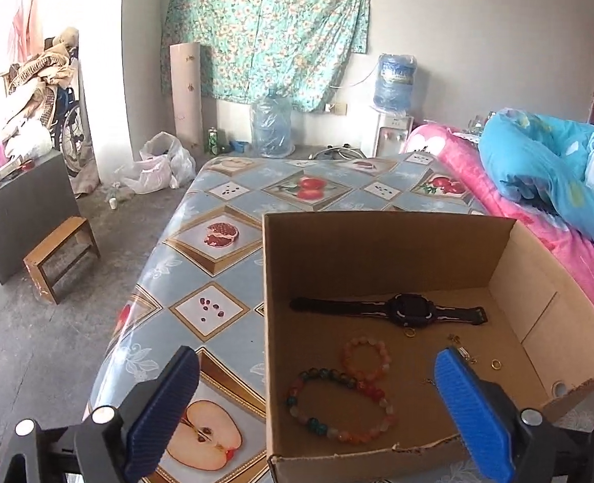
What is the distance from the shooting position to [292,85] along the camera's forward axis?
6.260 feet

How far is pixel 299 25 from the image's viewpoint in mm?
1670

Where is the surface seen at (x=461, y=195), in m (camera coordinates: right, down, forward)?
(0.324, -0.098, 0.560)

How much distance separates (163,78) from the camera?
176.4 cm

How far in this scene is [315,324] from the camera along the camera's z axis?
0.322 m

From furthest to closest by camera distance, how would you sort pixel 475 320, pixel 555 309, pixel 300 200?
pixel 300 200 → pixel 475 320 → pixel 555 309

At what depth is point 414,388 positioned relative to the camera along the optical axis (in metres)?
0.258

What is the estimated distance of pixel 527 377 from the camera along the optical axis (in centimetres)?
25.5

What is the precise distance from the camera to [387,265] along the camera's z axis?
0.335 metres

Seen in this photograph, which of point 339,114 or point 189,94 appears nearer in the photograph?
point 189,94

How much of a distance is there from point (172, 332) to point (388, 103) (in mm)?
1952

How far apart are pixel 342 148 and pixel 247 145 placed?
0.664 m

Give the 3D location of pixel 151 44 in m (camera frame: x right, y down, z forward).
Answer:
(-0.918, -1.247, 1.537)

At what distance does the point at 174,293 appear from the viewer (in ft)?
1.141

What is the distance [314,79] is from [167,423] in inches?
84.20

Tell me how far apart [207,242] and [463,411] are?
402 millimetres

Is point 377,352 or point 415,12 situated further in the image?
point 415,12
